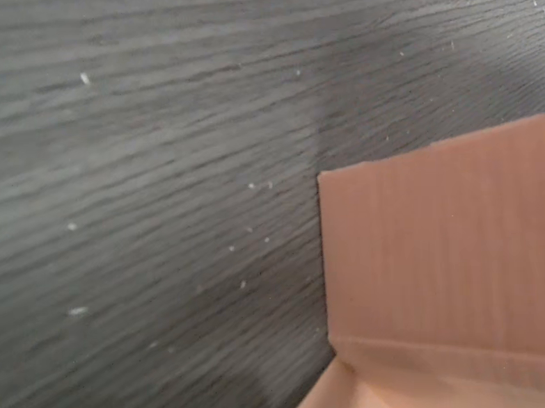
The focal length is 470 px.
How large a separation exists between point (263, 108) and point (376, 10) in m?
0.057

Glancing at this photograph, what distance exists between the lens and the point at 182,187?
0.104 metres

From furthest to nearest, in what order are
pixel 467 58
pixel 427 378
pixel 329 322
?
pixel 467 58 > pixel 329 322 > pixel 427 378

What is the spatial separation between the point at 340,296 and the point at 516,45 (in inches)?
6.20

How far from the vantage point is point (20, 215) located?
0.089 metres

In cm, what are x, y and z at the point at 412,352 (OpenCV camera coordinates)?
(3.1, 3.0, 9.7)

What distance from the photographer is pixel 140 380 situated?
0.314 ft

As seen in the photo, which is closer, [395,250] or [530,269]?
[530,269]

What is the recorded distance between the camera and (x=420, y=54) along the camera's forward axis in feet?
0.514

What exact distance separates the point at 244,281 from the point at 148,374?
25 millimetres

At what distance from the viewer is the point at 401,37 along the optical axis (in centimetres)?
15.2

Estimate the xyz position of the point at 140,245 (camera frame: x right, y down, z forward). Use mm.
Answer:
(-23, 7, 99)

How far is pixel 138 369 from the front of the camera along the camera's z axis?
3.76 inches

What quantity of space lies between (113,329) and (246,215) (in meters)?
0.034

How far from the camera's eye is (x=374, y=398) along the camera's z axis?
124 millimetres

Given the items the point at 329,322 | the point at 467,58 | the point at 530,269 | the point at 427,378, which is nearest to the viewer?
the point at 530,269

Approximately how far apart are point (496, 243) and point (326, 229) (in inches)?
1.91

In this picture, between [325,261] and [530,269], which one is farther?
[325,261]

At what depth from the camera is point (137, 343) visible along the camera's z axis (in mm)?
96

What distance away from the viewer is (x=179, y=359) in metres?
0.100

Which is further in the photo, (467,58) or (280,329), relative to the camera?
(467,58)

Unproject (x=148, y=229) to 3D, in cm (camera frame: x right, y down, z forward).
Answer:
(-2.2, 0.4, 10.0)
